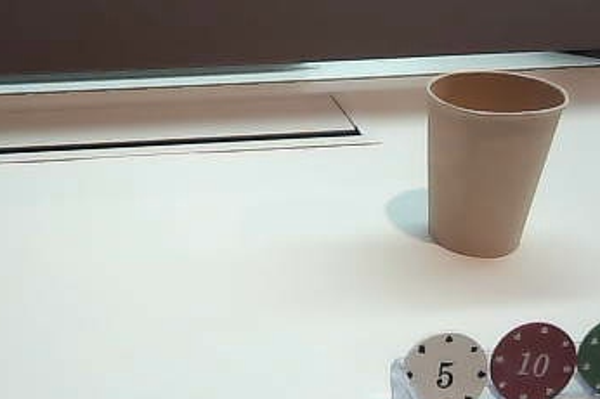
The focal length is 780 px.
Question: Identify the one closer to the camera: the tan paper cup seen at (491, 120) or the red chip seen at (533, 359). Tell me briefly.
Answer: the red chip

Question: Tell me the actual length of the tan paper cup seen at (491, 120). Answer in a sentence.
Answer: That's around 0.109 metres.

